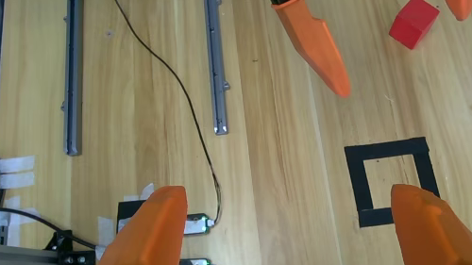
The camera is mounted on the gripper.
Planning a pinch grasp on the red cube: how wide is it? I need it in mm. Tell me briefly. Side to side, the width of the red cube is about 41mm.
